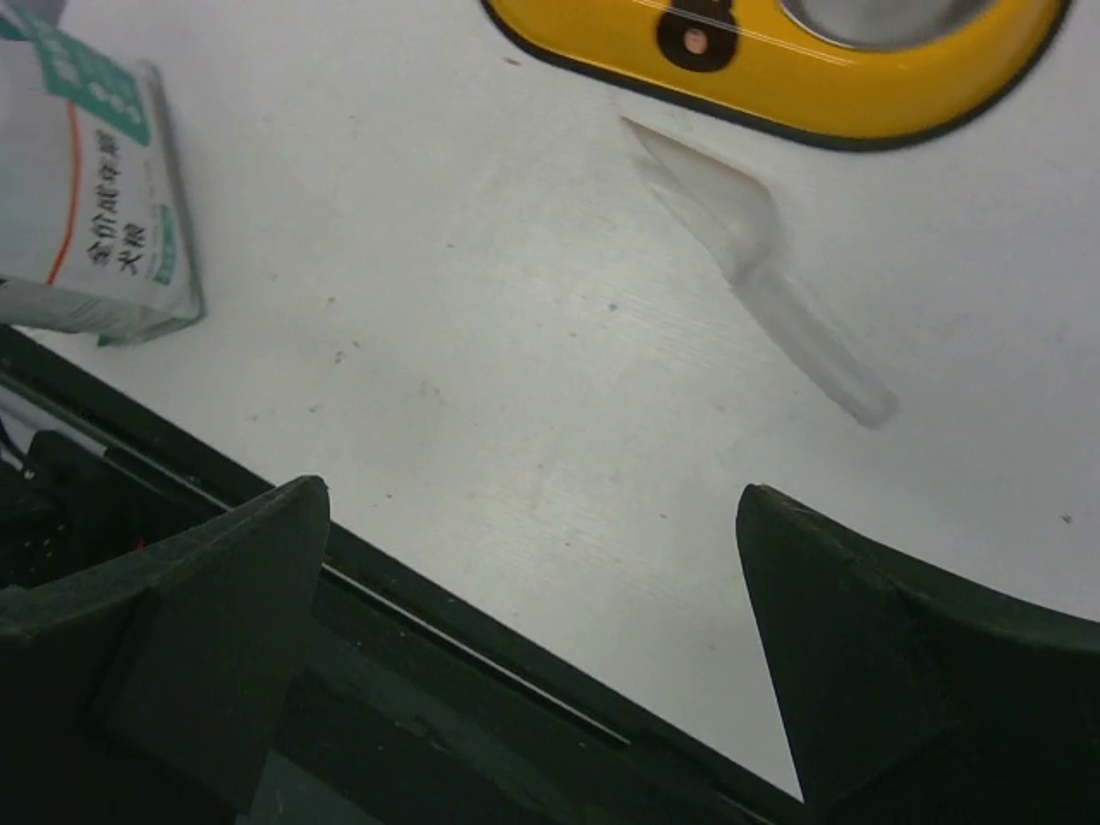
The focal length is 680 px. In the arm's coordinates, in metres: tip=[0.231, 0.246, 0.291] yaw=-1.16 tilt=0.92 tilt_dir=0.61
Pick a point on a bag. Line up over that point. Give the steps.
Bag: at (93, 219)
Where the gripper would land: (657, 453)
Gap right in the image ≈ -0.344 m
Gap up in the image ≈ 0.149 m
Image right, in the arm's axes = (cos(yaw), sin(yaw)) = (cos(-1.16), sin(-1.16)) = (0.399, -0.917)
Image up, in the arm's axes = (-sin(yaw), cos(yaw)) = (0.917, 0.399)
Move = gap right · image right + gap up · image up = -0.344 · (0.399, -0.917) + 0.149 · (0.917, 0.399) = (-0.001, 0.375) m
Target = tip + move = (0.231, 0.246) + (-0.001, 0.375) = (0.230, 0.621) m
Length of the move = √((-0.001)² + 0.375²) = 0.375 m
Lined up before the move (within 0.02 m)? 0.375 ≥ 0.02, so no
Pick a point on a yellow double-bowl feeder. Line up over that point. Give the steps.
Yellow double-bowl feeder: at (827, 73)
Where the gripper would land: (657, 453)
Gap right in the image ≈ 0.099 m
Gap up in the image ≈ 0.215 m
Image right, in the arm's axes = (cos(yaw), sin(yaw)) = (cos(-1.16), sin(-1.16)) = (0.399, -0.917)
Image up, in the arm's axes = (-sin(yaw), cos(yaw)) = (0.917, 0.399)
Move = gap right · image right + gap up · image up = 0.099 · (0.399, -0.917) + 0.215 · (0.917, 0.399) = (0.237, -0.005) m
Target = tip + move = (0.231, 0.246) + (0.237, -0.005) = (0.468, 0.241) m
Length of the move = √(0.237² + (-0.005)²) = 0.237 m
Lined up before the move (within 0.02 m)? 0.237 ≥ 0.02, so no
